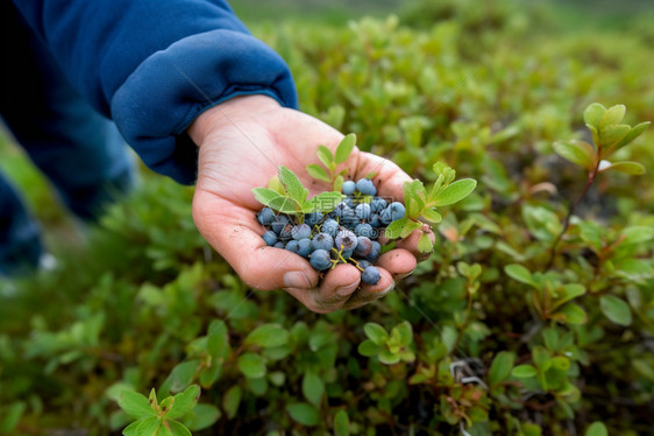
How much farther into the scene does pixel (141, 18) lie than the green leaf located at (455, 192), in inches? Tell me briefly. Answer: 3.5 inches behind.
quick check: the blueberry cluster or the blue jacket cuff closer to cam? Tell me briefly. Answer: The blueberry cluster is nearer the lens.
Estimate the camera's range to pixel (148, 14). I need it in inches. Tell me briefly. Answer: It's roughly 15.0 inches from the lens.
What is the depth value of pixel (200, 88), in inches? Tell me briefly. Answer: 14.6 inches or so.
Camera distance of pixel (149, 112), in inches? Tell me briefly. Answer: I'd say 14.3 inches.
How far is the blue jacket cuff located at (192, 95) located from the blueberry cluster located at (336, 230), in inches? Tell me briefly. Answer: It's about 6.1 inches.
